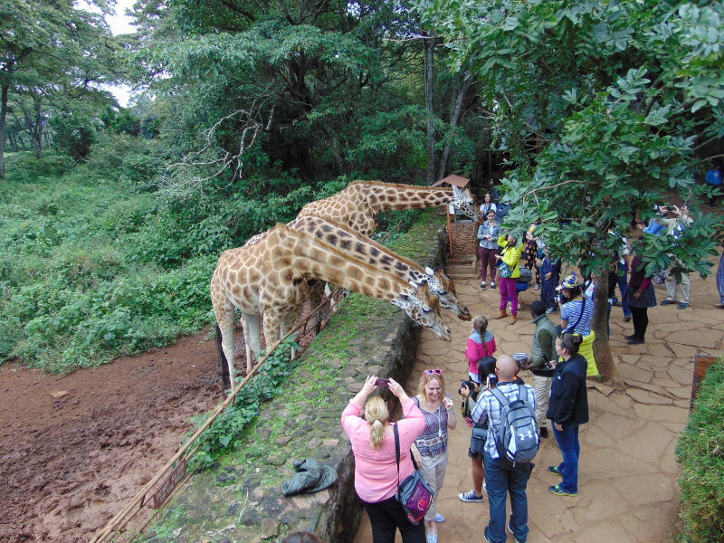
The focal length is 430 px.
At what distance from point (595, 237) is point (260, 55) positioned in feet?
34.1

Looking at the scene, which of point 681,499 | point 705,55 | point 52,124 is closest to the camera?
point 705,55

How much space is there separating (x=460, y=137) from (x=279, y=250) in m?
9.89

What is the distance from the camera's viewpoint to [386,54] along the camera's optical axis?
55.3ft

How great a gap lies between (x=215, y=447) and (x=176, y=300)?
7317mm

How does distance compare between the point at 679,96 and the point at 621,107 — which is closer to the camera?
the point at 621,107

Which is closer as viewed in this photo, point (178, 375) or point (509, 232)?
point (509, 232)

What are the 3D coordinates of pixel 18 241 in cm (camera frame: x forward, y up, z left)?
(1420, 100, 1133)

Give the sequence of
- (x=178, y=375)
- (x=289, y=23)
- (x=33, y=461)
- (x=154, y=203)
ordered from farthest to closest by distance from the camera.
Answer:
(x=154, y=203) > (x=289, y=23) > (x=178, y=375) > (x=33, y=461)

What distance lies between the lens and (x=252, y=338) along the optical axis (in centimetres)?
715

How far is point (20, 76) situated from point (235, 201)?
53.4 ft

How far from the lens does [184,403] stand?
7.32 m

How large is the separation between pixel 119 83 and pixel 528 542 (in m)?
32.6

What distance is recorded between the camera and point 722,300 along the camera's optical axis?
824 cm

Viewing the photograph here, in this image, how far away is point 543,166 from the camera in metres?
4.93

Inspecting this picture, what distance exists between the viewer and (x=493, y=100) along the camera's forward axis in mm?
6000

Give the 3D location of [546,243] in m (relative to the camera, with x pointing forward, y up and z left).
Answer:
(5.04, 0.32, -2.16)

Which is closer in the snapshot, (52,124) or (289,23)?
(289,23)

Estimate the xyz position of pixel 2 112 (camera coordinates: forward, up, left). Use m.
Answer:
(22.06, 8.14, 18.44)

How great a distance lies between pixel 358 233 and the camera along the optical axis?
638 centimetres

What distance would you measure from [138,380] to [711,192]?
907 cm

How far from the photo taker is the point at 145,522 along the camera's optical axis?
347cm

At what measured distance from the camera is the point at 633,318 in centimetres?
742
